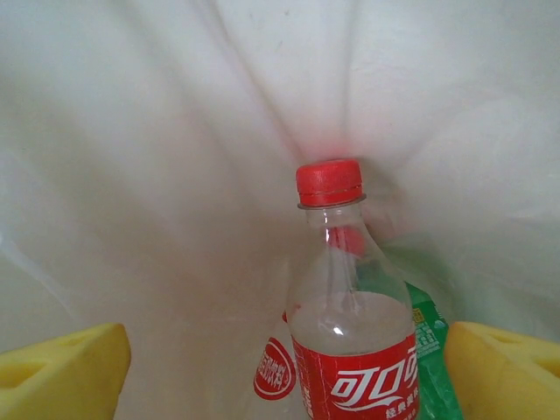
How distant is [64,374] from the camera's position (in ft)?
0.221

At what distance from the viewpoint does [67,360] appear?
0.228 ft

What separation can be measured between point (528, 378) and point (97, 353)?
0.091m

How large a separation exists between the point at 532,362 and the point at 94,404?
3.72 inches

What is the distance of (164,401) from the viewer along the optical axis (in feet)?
0.850

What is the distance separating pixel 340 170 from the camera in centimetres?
15.4

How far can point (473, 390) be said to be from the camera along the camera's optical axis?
8.1 cm

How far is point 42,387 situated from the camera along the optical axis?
0.202ft

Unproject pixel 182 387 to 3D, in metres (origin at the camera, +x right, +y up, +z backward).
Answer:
(-0.076, -0.134, -0.263)

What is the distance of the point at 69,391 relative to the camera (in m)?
0.069

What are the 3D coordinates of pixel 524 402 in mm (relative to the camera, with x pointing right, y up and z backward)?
(46, -36, -65)

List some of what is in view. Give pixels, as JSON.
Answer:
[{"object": "green-labelled bottle", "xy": [433, 350]}, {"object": "red-capped plastic bottle", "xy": [351, 306]}]

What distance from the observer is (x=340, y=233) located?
0.163 meters
